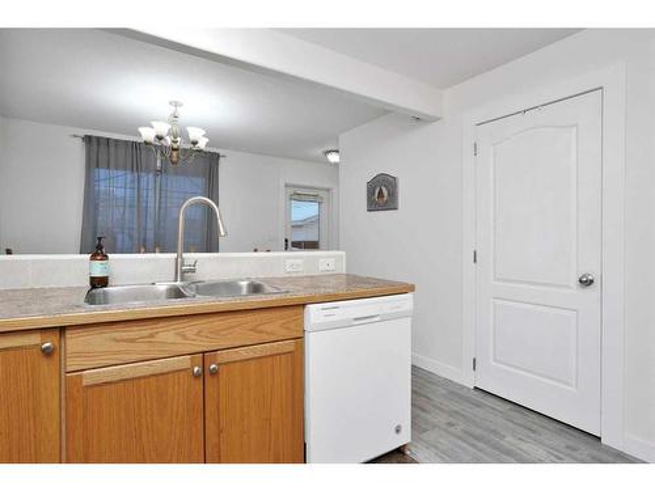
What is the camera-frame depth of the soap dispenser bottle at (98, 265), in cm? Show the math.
Edges: (99, 236), (99, 288)
True size across the line of sight ≈ 22.1 cm
Size in pixels = 288 - 236 = 52 px
Focal length ≈ 350 px
Distance from the camera = focal length · true size / size in pixels = 350 · 22.1 / 52 = 148.8 cm
